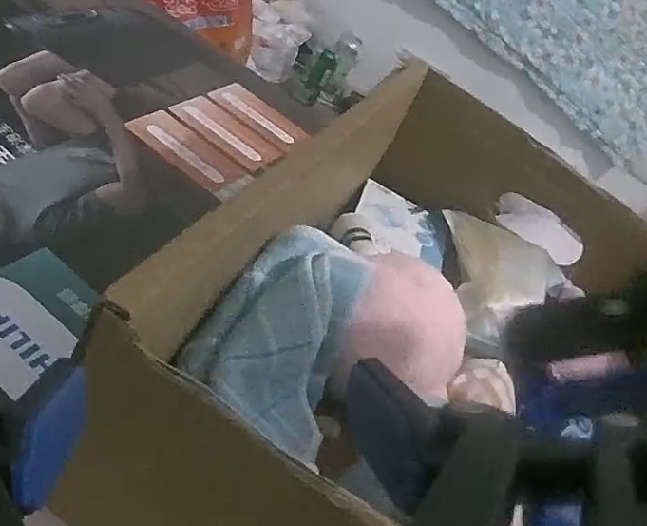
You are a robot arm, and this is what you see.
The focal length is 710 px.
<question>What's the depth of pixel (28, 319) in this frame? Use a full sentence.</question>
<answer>In camera coordinates, pixel (28, 319) has a depth of 37 cm.</answer>
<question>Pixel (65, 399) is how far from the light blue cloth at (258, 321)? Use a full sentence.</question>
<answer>The light blue cloth at (258, 321) and pixel (65, 399) are 16 cm apart.</answer>
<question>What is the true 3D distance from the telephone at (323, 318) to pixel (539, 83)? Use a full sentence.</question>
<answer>No telephone in view, so I can't say.</answer>
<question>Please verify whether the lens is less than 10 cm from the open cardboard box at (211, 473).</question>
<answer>No</answer>
